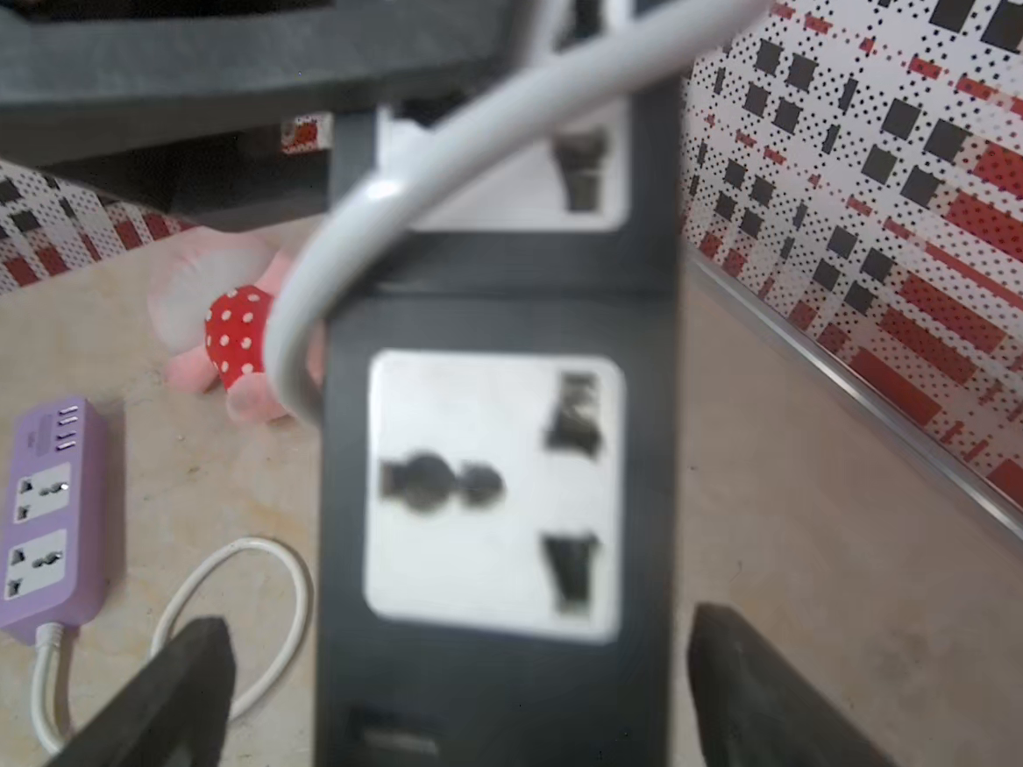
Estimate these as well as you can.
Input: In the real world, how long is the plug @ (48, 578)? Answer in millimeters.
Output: about 154 millimeters
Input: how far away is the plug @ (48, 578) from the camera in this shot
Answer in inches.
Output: about 14.1 inches
